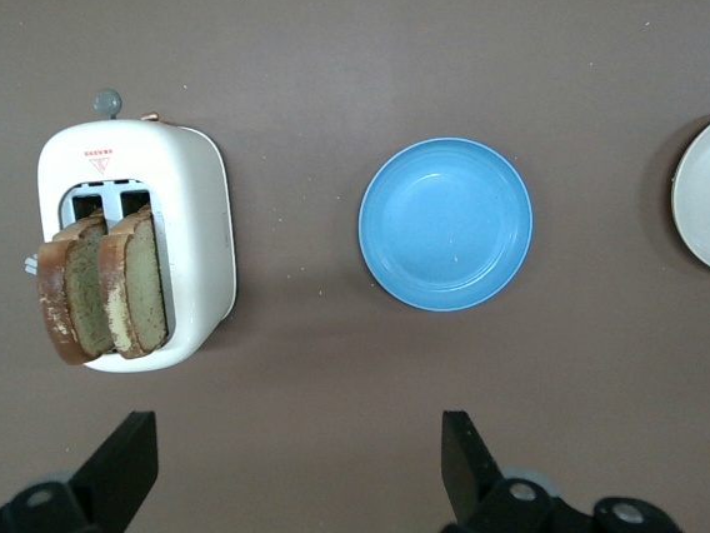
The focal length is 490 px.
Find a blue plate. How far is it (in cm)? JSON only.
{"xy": [445, 220], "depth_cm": 56.4}
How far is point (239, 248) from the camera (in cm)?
57.5
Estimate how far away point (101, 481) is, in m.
0.115
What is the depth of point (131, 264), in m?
0.364
